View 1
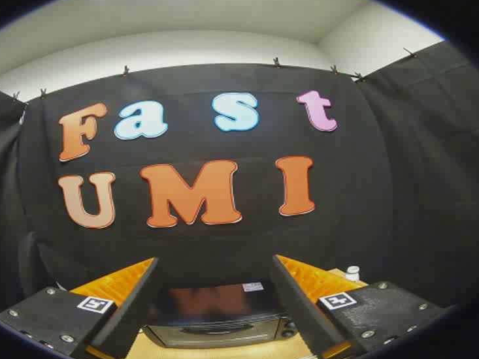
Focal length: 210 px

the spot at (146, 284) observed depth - 4.2 inches.
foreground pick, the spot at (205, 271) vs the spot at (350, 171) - The spot at (205, 271).
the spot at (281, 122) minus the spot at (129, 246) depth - 5.2 inches.
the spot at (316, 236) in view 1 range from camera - 33.3 inches.
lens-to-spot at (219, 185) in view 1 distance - 30.8 inches.
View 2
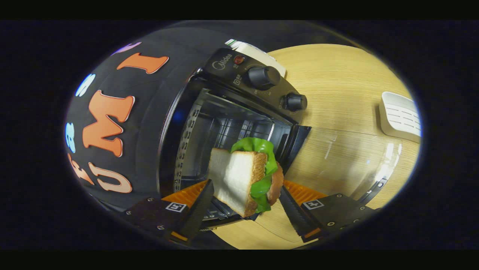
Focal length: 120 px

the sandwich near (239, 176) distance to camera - 5.4 inches.
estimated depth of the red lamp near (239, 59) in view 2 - 3.9 inches.
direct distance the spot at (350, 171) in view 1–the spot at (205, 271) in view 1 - 31.7 inches.
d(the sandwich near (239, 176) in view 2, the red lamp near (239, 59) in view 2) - 5.8 inches.
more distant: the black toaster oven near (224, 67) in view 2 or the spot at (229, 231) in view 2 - The spot at (229, 231) in view 2.
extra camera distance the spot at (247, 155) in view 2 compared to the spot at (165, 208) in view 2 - 2.6 inches.
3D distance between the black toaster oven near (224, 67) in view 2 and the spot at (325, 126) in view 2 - 6.9 inches.
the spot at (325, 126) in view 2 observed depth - 6.5 inches.
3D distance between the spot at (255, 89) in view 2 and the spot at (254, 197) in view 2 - 5.1 inches.
